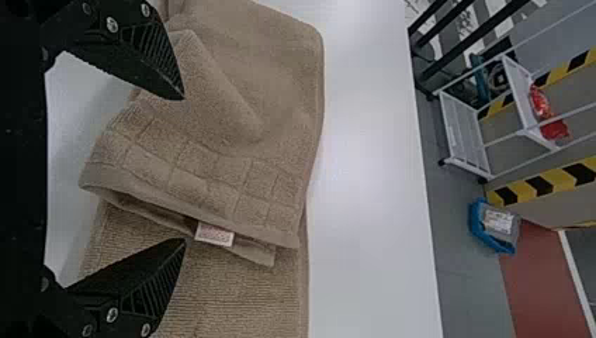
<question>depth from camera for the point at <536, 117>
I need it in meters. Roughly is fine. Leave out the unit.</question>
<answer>1.6</answer>
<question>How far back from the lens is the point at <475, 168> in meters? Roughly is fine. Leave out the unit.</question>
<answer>1.9</answer>
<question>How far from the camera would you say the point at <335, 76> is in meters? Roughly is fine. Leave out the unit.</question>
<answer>0.4</answer>
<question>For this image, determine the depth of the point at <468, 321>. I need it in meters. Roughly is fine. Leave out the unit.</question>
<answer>1.5</answer>
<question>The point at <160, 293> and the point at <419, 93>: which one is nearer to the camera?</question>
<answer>point at <160, 293></answer>
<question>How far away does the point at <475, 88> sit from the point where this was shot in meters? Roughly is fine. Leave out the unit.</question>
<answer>2.5</answer>
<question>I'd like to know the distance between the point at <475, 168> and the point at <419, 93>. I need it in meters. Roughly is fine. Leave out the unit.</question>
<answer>0.6</answer>
